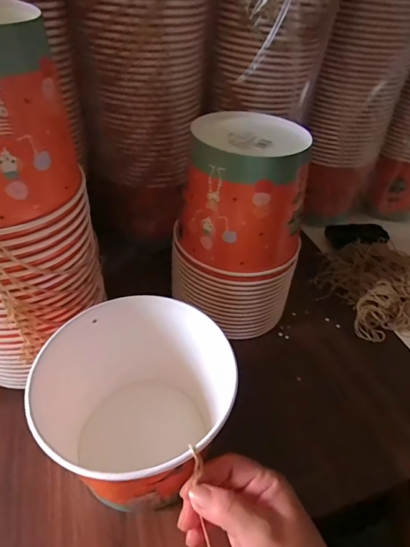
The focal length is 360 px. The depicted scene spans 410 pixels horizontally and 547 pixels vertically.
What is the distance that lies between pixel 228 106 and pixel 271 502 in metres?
0.47

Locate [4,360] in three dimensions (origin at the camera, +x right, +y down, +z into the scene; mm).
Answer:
(-212, 91, 382)

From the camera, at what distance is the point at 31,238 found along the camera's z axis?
30.9 cm

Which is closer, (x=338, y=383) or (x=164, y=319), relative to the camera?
(x=164, y=319)

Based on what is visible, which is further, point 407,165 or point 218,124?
point 407,165

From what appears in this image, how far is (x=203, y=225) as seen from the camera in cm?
39.8

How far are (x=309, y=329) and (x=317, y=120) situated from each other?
330mm

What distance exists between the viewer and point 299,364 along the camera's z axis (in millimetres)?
490

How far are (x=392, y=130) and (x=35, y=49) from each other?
59.2 cm

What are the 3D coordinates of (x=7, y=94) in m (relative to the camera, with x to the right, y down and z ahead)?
(-0.134, -0.122, 0.247)

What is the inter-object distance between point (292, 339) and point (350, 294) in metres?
0.13

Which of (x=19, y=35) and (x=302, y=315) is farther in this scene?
(x=302, y=315)

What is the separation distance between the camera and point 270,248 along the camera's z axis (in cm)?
41.3

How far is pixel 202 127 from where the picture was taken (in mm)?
407

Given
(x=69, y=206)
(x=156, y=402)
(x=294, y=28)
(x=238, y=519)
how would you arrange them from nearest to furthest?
(x=238, y=519)
(x=69, y=206)
(x=156, y=402)
(x=294, y=28)

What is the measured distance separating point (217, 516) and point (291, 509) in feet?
0.17

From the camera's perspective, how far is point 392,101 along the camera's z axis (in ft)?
1.83

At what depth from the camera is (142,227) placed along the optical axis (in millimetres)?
610

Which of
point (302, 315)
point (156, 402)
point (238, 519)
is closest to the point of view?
point (238, 519)

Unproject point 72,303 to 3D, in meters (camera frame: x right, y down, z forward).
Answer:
(-0.138, 0.031, 0.378)

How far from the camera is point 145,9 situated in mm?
386

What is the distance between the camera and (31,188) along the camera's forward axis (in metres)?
0.29

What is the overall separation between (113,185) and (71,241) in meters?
0.26
